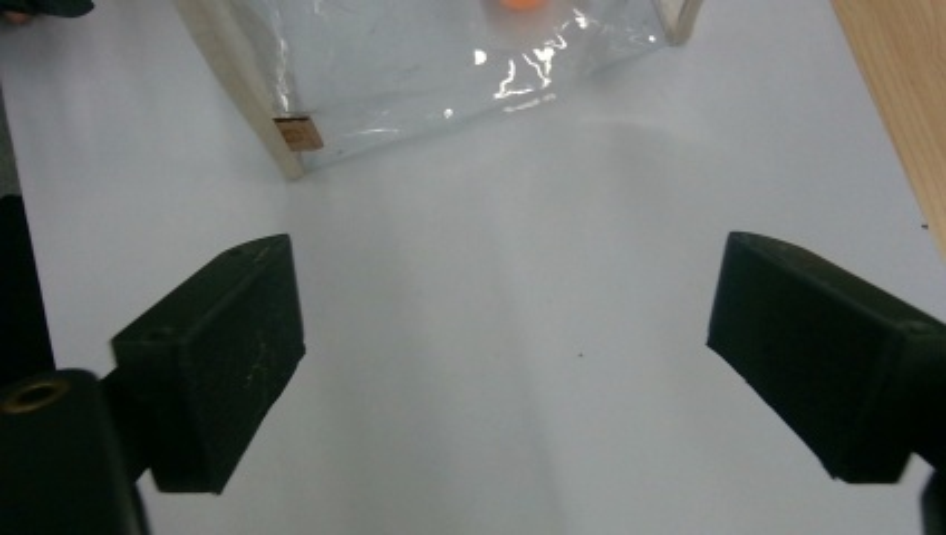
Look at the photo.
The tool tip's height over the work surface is 6.3 inches.
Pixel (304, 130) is 1.7 inches above the work surface.
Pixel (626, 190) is 0.0 inches above the work surface.
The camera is 10.7 inches above the work surface.
